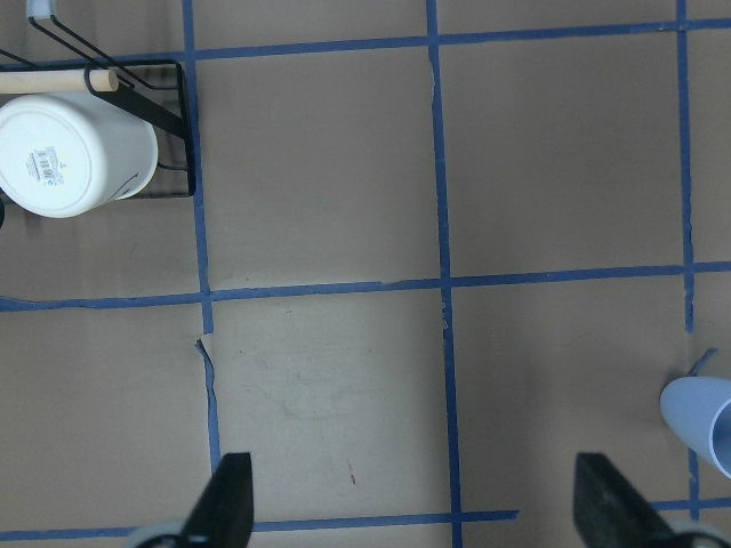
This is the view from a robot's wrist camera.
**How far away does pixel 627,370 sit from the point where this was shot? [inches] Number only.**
20.7

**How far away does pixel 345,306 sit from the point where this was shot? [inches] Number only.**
20.7

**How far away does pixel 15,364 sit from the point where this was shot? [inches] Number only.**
20.9

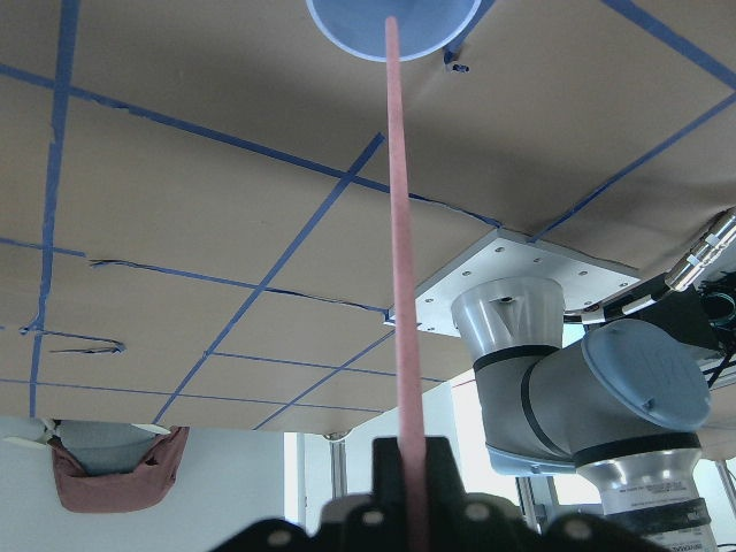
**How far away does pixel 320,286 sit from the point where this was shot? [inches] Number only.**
27.0

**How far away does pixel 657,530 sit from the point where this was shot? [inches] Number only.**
18.0

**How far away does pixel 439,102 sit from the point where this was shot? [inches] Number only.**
16.8

